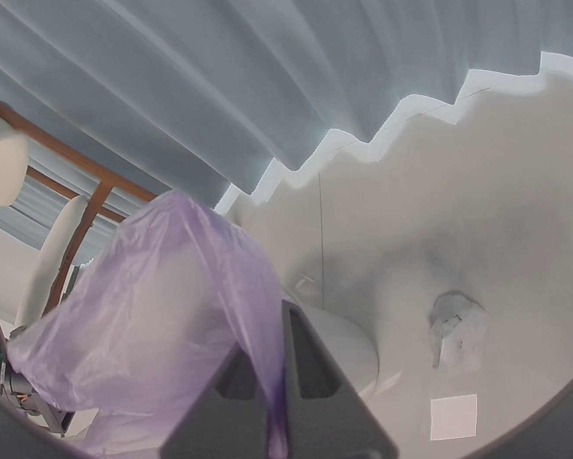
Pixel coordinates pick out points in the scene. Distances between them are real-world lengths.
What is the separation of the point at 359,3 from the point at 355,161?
345 millimetres

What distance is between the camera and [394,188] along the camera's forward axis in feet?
1.43

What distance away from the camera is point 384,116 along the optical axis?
1.504 ft

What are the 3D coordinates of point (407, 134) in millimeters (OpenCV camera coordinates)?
(286, -214, 462)

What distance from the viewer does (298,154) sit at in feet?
1.82

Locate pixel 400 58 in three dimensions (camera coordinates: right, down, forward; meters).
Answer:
(0.246, -0.351, 0.366)

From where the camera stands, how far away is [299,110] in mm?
491

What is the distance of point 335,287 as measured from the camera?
43.4cm

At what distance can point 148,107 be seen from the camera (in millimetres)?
413

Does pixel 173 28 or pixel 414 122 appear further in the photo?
pixel 414 122

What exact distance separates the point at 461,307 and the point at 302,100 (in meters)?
0.51

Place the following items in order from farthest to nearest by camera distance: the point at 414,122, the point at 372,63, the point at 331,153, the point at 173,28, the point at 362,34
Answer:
the point at 331,153, the point at 414,122, the point at 372,63, the point at 362,34, the point at 173,28

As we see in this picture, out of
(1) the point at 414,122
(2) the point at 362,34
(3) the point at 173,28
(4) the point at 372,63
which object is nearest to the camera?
(3) the point at 173,28

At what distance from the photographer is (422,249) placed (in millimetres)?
360

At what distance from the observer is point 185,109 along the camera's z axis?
465mm

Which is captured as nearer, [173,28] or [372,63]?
[173,28]

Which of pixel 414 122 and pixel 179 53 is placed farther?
pixel 414 122

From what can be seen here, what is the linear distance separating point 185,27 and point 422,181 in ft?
1.73

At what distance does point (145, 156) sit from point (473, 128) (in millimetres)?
842

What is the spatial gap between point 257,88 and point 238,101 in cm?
5.2

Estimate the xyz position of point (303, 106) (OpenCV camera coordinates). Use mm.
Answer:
(42, -290, 491)

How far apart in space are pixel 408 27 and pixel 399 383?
1.969ft

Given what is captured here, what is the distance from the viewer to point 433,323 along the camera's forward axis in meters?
0.30
